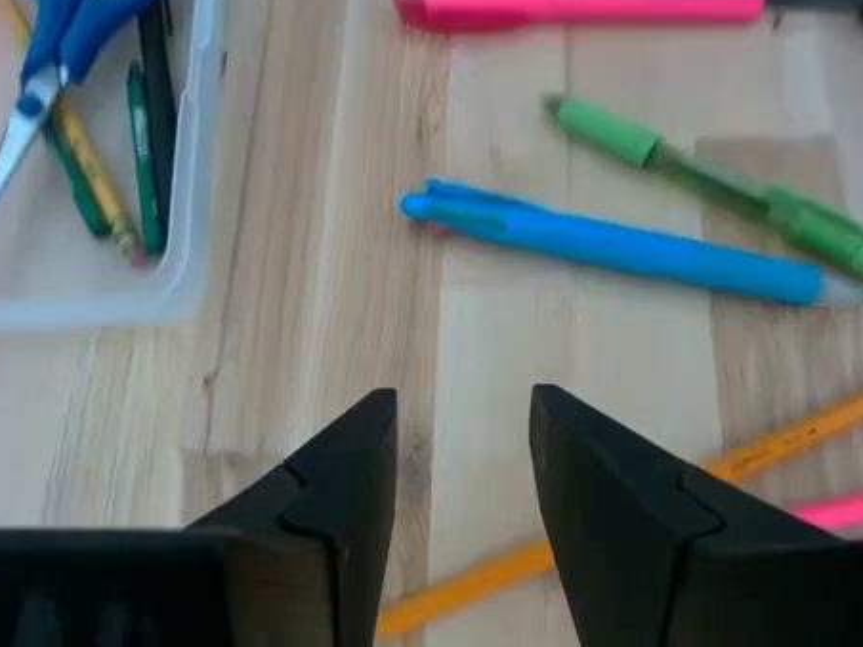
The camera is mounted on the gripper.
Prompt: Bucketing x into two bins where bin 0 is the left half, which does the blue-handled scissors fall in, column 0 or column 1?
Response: column 0

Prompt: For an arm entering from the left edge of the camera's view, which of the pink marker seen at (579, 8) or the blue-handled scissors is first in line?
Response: the blue-handled scissors

